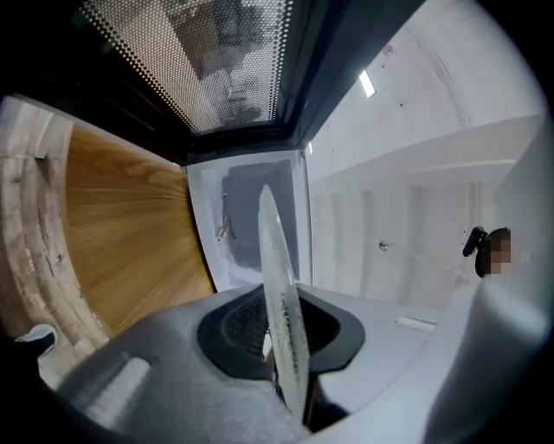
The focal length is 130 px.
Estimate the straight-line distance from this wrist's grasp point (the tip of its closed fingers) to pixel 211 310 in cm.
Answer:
6.7

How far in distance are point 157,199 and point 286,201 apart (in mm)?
222

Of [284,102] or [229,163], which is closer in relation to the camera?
[284,102]

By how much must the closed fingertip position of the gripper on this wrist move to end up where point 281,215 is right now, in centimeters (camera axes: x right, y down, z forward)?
(0.2, -6.2, 15.1)

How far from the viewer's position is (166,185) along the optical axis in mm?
176

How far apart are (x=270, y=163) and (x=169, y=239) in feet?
0.72

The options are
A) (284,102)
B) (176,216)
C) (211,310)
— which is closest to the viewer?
(211,310)

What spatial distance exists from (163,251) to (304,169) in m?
0.28

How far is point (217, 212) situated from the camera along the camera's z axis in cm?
25.1

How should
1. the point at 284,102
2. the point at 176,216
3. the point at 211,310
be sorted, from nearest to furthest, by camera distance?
the point at 211,310
the point at 284,102
the point at 176,216

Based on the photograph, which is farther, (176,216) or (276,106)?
(176,216)

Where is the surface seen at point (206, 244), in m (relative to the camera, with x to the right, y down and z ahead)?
(-0.147, 0.053, 0.251)

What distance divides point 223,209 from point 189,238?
0.304 ft

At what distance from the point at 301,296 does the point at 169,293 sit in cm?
19.8

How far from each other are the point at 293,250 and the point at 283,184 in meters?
0.14

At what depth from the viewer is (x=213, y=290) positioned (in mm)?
292

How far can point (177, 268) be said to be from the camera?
18.2 cm

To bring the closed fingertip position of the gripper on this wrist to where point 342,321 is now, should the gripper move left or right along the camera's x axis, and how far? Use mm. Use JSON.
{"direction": "right", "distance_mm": 24}

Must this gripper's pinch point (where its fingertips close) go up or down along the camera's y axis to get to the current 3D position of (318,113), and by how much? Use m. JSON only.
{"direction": "up", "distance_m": 0.176}

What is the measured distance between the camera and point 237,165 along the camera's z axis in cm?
22.7

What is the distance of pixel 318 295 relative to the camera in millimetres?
79

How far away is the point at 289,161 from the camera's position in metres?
0.23

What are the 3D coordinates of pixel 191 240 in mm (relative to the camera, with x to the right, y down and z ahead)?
(-177, 44, 241)

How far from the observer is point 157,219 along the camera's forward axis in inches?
6.06

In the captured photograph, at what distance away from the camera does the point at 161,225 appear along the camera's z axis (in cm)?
16.0

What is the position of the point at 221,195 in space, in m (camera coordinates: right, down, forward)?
(-0.111, -0.048, 0.245)

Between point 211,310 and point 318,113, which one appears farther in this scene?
point 318,113
